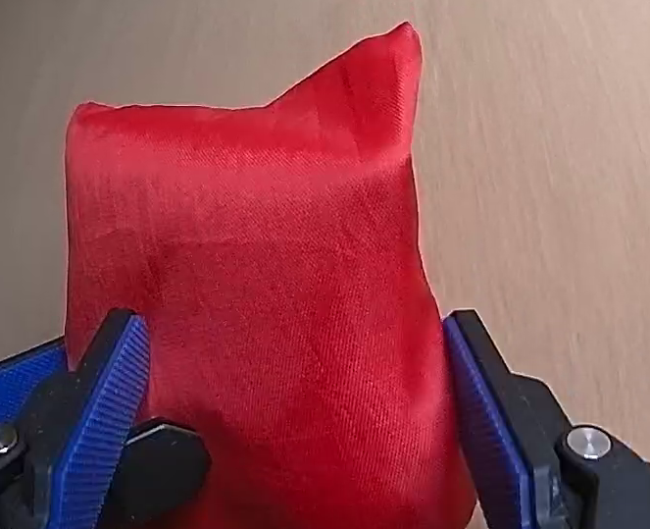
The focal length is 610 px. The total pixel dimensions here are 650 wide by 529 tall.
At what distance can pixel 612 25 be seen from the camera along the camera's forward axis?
0.514 ft

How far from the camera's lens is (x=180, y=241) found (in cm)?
10.7

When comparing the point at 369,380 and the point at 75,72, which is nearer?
the point at 369,380

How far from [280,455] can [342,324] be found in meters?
0.027

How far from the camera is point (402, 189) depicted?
0.329 ft

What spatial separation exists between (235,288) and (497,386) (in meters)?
0.047

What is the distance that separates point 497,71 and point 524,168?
33 mm

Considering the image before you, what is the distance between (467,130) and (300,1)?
0.090 meters

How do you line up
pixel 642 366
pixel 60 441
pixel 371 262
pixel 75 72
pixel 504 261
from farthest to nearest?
pixel 75 72, pixel 504 261, pixel 642 366, pixel 371 262, pixel 60 441

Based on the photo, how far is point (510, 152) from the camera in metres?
0.167

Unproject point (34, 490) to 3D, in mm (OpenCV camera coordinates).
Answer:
(-38, 32, 71)

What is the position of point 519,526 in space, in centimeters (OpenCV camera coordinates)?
(2.5, 3.5, 7.2)

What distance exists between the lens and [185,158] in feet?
0.350

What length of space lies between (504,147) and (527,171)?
10mm

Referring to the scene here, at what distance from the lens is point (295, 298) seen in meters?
0.101

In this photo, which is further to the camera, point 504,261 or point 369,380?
point 504,261

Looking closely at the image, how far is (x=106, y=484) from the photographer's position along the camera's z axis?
0.282 feet

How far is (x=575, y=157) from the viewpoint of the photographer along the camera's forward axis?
0.158 meters

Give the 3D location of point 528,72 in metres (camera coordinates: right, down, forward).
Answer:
(0.062, -0.056, 0.169)

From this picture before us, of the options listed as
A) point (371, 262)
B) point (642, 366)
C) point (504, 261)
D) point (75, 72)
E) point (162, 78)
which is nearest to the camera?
point (371, 262)

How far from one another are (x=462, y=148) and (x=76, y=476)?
14.0 cm

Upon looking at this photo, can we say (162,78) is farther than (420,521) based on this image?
Yes

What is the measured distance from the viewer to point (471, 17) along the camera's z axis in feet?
0.593
